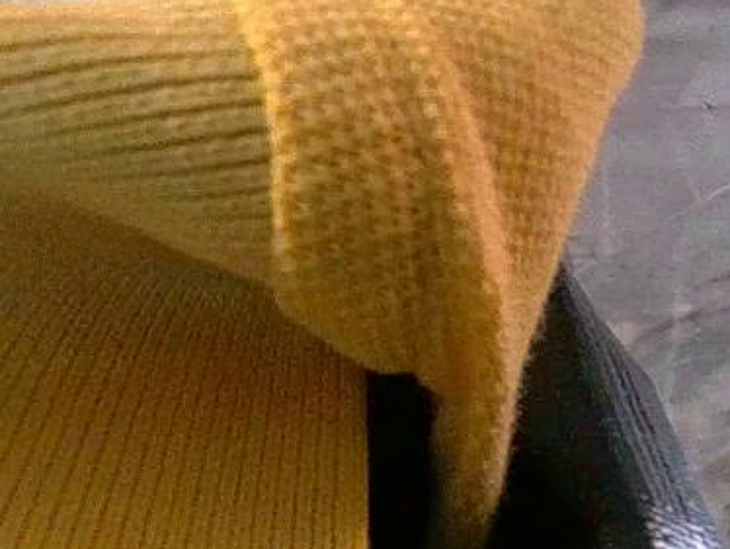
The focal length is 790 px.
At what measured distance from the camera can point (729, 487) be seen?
35.78 inches

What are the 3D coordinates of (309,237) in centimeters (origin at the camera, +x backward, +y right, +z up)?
(-6.2, -0.4, 0.3)

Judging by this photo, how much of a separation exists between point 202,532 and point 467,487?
22mm

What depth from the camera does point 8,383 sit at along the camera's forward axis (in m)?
0.069

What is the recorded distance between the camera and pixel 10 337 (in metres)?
0.069

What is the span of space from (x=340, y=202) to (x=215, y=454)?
0.024 meters

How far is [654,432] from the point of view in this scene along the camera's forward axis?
0.211 ft

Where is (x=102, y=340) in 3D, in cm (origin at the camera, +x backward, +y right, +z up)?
(-7.1, -2.3, -0.6)

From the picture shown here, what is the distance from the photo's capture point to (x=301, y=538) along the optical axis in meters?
0.064

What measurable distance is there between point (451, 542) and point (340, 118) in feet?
0.112

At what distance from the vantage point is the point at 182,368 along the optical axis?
70mm

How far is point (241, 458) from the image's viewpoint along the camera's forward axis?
0.067m

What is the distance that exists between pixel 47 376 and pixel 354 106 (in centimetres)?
3.5

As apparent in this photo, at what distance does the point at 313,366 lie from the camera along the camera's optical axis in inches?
2.67

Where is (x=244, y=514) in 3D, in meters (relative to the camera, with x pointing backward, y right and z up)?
(-0.066, -0.010, -0.019)

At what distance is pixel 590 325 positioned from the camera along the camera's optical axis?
0.069 m
